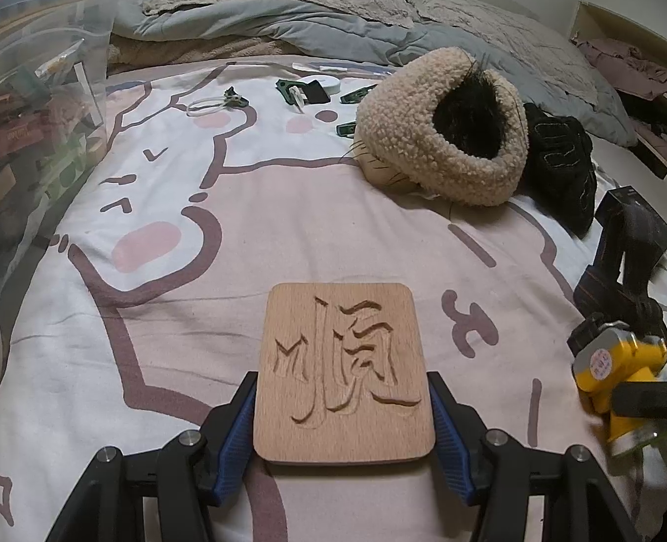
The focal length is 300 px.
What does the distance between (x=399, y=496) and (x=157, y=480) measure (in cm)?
8.0

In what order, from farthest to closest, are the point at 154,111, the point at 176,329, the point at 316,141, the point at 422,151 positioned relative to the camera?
the point at 154,111 → the point at 316,141 → the point at 422,151 → the point at 176,329

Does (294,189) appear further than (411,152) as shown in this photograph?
Yes

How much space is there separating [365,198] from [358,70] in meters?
0.303

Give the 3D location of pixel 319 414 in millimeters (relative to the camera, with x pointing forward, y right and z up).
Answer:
(92, -5, -47)

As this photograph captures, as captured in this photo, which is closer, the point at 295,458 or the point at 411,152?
the point at 295,458

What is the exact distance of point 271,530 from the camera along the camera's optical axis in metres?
0.071

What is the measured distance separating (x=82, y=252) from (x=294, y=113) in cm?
25.1

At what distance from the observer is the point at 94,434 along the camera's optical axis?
0.273ft

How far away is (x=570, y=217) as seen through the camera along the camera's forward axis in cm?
21.2

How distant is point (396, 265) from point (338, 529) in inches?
5.09

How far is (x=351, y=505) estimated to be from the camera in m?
0.081

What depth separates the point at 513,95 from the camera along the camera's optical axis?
177 millimetres

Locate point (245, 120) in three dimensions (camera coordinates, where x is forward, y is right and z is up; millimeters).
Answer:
(281, -92, 159)

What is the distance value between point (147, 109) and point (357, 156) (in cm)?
29.6

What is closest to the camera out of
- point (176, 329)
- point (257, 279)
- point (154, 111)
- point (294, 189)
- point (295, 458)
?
point (295, 458)

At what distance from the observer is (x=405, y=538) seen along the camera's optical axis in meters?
0.072

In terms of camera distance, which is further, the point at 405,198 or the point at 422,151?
the point at 405,198

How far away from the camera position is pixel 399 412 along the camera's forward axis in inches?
3.62

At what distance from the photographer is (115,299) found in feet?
0.426

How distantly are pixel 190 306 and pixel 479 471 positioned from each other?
13.4cm

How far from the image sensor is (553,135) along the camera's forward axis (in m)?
0.211

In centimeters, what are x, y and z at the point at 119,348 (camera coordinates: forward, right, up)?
(11.4, -10.1, -3.4)
